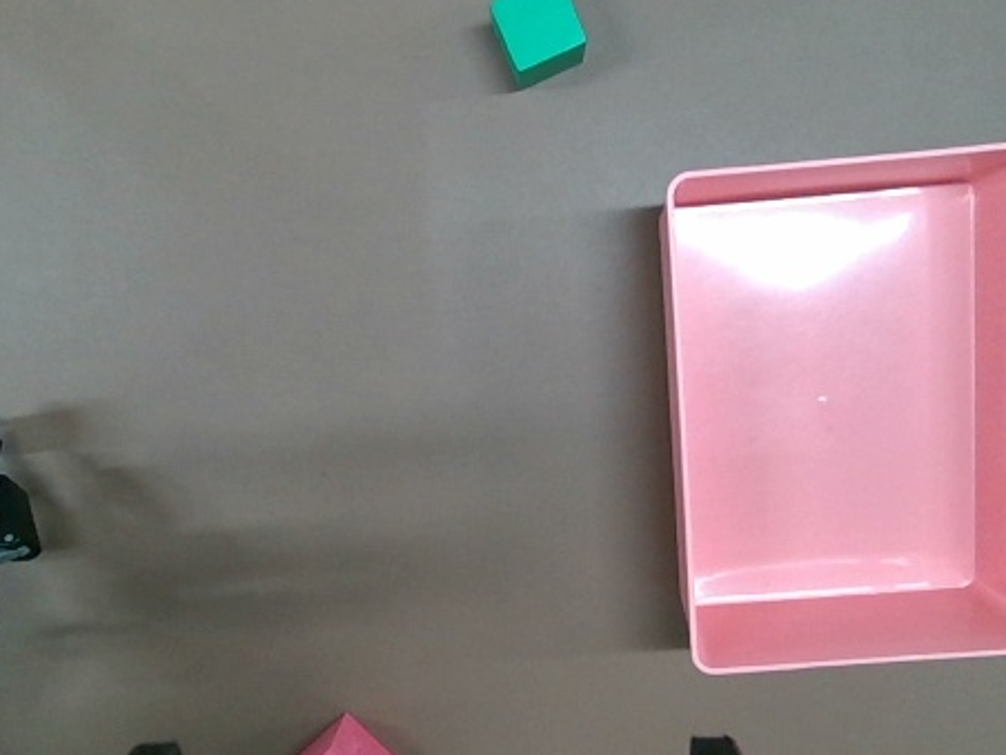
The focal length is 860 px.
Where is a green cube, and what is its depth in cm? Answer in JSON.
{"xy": [537, 21], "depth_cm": 55.6}
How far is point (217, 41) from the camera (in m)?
0.609
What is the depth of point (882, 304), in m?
0.616
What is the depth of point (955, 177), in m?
0.583
